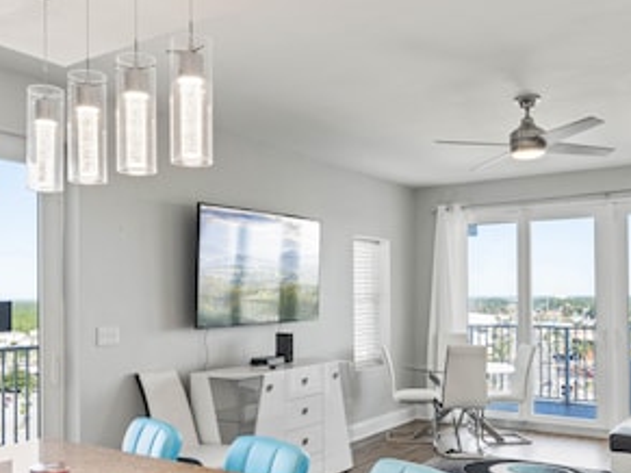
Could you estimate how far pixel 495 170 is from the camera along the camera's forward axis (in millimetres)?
6501

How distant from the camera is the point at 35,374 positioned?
12.2 ft

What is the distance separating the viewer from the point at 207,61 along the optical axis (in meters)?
1.69

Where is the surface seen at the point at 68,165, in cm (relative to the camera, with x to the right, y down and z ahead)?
(-71, -20, 192)

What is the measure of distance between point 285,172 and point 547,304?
3.10m

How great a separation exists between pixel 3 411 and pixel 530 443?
4.48 meters

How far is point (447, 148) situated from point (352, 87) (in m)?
1.74

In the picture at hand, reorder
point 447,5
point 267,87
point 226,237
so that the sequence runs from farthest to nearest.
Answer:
point 226,237, point 267,87, point 447,5

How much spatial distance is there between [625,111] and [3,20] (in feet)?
12.7

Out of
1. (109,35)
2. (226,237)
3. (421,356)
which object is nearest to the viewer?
(109,35)

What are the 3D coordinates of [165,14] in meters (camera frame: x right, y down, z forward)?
(-0.47, -0.68, 2.14)

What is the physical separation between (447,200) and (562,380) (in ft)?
7.32

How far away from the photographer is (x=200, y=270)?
4.56 m

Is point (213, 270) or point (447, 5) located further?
point (213, 270)

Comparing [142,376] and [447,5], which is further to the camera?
[142,376]

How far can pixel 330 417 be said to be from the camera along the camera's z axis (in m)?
5.13

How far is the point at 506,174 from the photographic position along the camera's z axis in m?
6.78

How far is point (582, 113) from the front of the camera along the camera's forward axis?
4541 millimetres

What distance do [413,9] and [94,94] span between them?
162 centimetres

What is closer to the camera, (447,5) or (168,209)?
(447,5)

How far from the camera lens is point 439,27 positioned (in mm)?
3157

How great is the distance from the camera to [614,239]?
6.44m

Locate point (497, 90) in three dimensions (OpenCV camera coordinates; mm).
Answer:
(1077, -854, 4048)
